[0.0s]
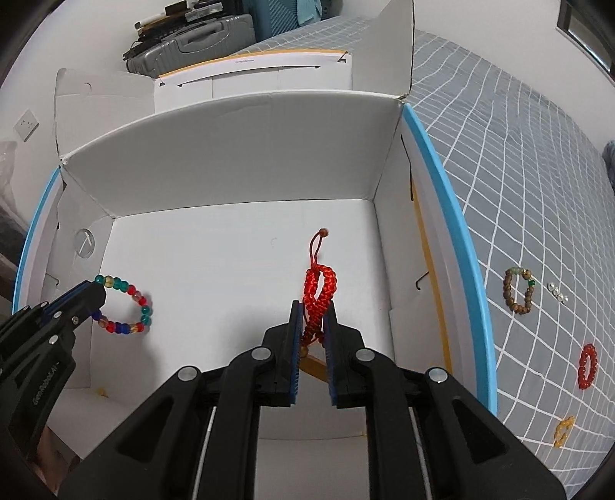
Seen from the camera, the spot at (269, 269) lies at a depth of 207 millimeters.
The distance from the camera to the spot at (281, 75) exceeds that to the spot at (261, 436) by 152 millimeters.
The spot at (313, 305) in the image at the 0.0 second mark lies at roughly 110 millimeters from the camera.
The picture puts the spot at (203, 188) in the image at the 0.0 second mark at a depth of 209 millimeters.
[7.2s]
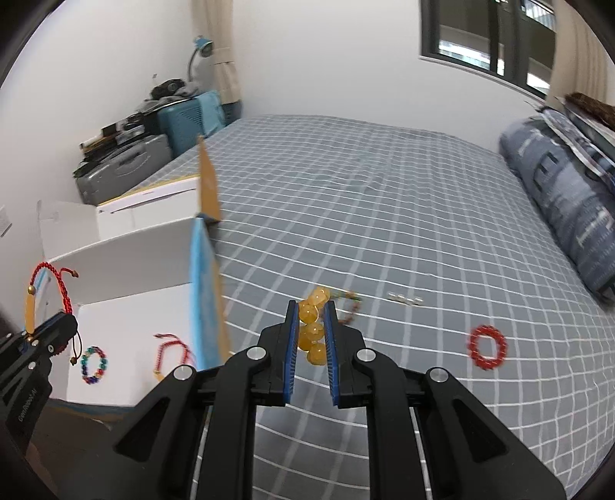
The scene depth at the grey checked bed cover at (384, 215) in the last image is 525 millimeters.
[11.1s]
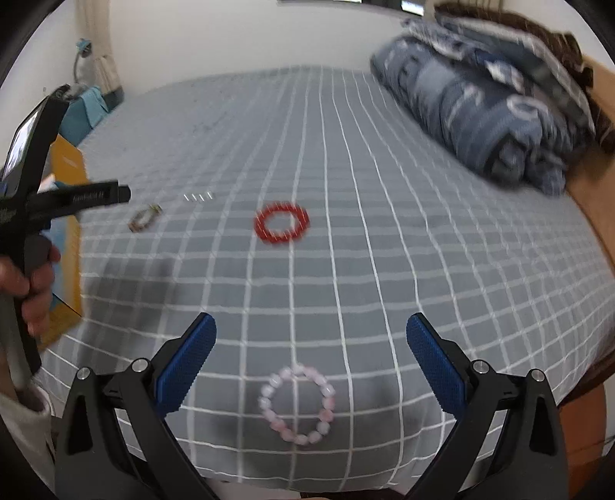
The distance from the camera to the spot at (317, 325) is 234 millimeters.
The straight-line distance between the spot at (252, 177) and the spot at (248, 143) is 167 millimeters.
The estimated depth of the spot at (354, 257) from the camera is 290 millimeters.
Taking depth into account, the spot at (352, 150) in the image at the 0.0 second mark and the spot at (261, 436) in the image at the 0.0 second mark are 245 millimeters apart.
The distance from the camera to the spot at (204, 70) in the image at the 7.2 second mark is 977 millimeters.
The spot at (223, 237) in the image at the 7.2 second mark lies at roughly 448 millimeters from the camera.
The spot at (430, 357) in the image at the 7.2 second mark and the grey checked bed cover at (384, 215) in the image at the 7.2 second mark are 345 millimeters apart.
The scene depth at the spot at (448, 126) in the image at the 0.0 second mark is 340 millimeters.
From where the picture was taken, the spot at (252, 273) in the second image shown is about 375 millimeters away.
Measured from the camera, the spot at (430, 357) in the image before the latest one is 260 millimeters away.
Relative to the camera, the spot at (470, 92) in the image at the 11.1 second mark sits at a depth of 374 millimeters.
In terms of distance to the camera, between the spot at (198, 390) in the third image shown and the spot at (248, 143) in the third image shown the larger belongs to the spot at (248, 143) in the third image shown.
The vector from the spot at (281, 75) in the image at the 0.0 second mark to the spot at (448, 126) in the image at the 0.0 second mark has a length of 305 millimeters.
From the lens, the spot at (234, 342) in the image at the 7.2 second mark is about 284 millimeters away.
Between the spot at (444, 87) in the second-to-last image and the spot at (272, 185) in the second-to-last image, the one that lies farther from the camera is the spot at (444, 87) in the second-to-last image.
